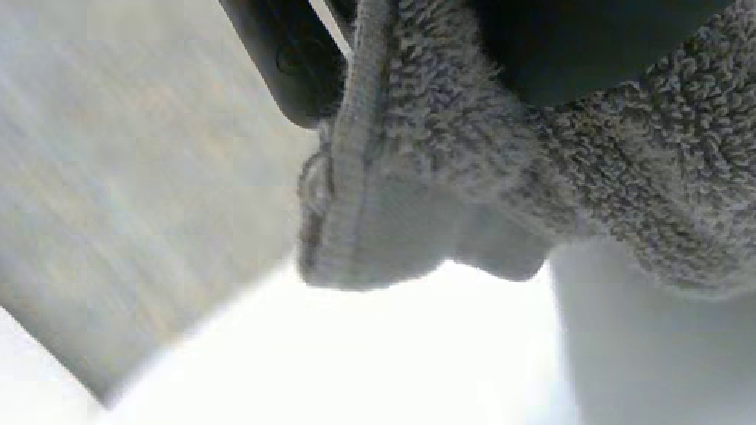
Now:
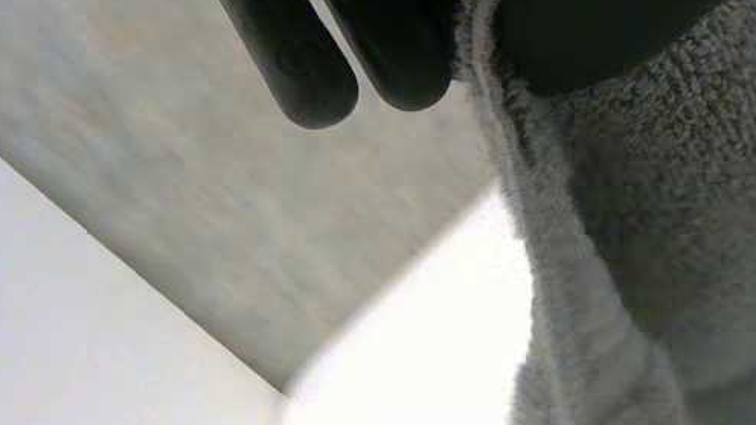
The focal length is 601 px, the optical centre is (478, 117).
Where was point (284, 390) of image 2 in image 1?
[103, 397]
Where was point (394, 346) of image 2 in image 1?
[232, 359]
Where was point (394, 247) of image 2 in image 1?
[258, 250]
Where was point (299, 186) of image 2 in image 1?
[158, 170]
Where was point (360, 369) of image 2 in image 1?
[191, 381]
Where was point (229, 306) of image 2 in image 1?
[55, 296]
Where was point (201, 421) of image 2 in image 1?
out of view
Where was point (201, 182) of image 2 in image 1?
[43, 151]
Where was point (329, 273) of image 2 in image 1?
[181, 270]
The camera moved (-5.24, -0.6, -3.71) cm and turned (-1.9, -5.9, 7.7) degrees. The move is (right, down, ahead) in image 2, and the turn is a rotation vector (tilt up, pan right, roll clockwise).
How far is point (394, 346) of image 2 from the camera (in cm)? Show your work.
Match in image 1: (232, 359)
Lens distortion: small
Corrected for the turn = (232, 359) rotated by (1.9, 5.9, -7.7) degrees = (335, 354)
Shift in x = 335 - 394 = -59 px
Pixels from centre = 335 - 478 = -143 px
Depth = (focal length × move right - pixels from centre × move ahead) / shift = (601 × (-5.24) - (-143) × (-3.71)) / (-59) = (-3149.24 - 530.53) / (-59) = -3679.77 / (-59) = 62.4 cm
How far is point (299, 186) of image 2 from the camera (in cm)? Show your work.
Match in image 1: (158, 170)
Lens distortion: small
Corrected for the turn = (158, 170) rotated by (1.9, 5.9, -7.7) degrees = (242, 184)
Shift in x = 242 - 299 = -57 px
Pixels from centre = 242 - 478 = -236 px
Depth = (focal length × move right - pixels from centre × move ahead) / shift = (601 × (-5.24) - (-236) × (-3.71)) / (-57) = (-3149.24 - 875.56) / (-57) = -4024.8 / (-57) = 70.6 cm
